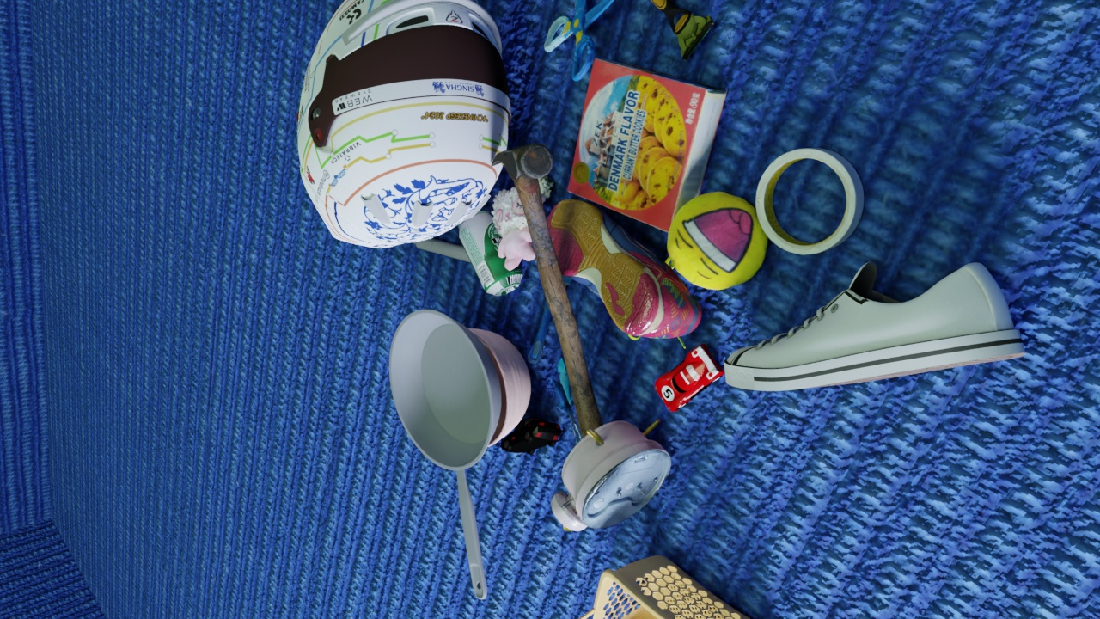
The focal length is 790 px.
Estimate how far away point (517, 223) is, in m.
0.909
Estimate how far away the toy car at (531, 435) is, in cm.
99.9
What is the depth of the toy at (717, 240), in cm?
75.0
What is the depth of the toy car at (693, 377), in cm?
82.4
